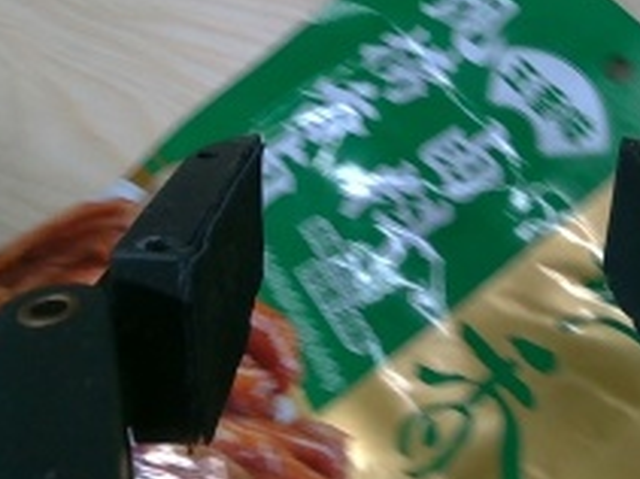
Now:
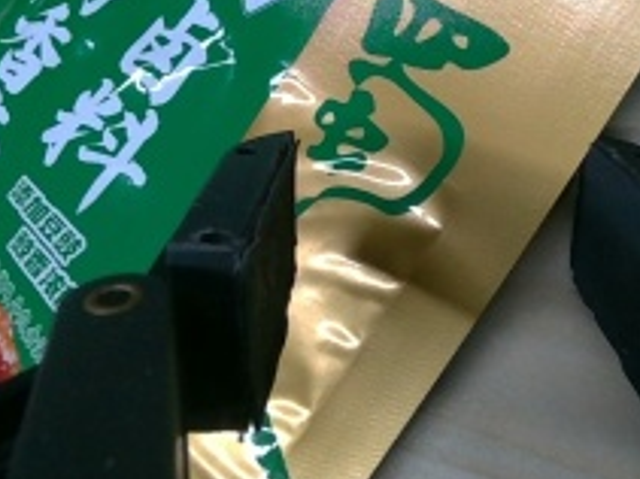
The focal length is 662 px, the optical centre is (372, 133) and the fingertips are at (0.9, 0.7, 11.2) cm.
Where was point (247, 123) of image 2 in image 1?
[533, 242]
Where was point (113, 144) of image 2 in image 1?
[410, 219]
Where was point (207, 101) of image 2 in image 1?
[500, 213]
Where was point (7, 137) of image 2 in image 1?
[304, 179]
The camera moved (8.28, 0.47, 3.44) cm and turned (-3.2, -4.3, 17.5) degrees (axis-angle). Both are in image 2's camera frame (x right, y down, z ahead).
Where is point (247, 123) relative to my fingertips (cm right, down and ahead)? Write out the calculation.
Same point in image 1: (533, 242)
Lens distortion: small
Corrected for the turn = (533, 242) rotated by (3.2, 4.3, -17.5) degrees = (605, 145)
Disparity in x = 605 - 247 = 358 px
Pixels from centre = 605 - 372 = 233 px
Depth = (focal length * move right - pixels from centre * move ahead) / disparity = (662 * 8.28 - 233 * 3.44) / 358 = (5481.36 - 801.52) / 358 = 4679.84 / 358 = 13.1 cm
Right of the camera = (x - centre x) * depth / focal length = (247 - 372) * 13.1 / 662 = -2.5 cm
Down from the camera = (y - centre y) * depth / focal length = (123 - 133) * 13.1 / 662 = -0.2 cm
From the fingertips = (right, down, depth) - fingertips = (-2.5, -0.2, 13.1) - (0.9, 0.7, 11.2) = (-3.4, -0.9, 1.9) cm
Is that point where the fingertips would close? no
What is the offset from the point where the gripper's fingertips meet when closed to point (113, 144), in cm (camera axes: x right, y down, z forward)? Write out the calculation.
Same point in image 1: (410, 219)
Lens distortion: small
Corrected for the turn = (410, 219) rotated by (3.2, 4.3, -17.5) degrees = (478, 160)
Disparity in x = 478 - 113 = 365 px
Pixels from centre = 478 - 372 = 106 px
Depth = (focal length * move right - pixels from centre * move ahead) / disparity = (662 * 8.28 - 106 * 3.44) / 365 = (5481.36 - 364.64) / 365 = 5116.72 / 365 = 14.0 cm
Right of the camera = (x - centre x) * depth / focal length = (113 - 372) * 14.0 / 662 = -5.5 cm
Down from the camera = (y - centre y) * depth / focal length = (144 - 133) * 14.0 / 662 = 0.2 cm
From the fingertips = (right, down, depth) - fingertips = (-5.5, 0.2, 14.0) - (0.9, 0.7, 11.2) = (-6.4, -0.5, 2.8) cm
Is that point where the fingertips would close? no
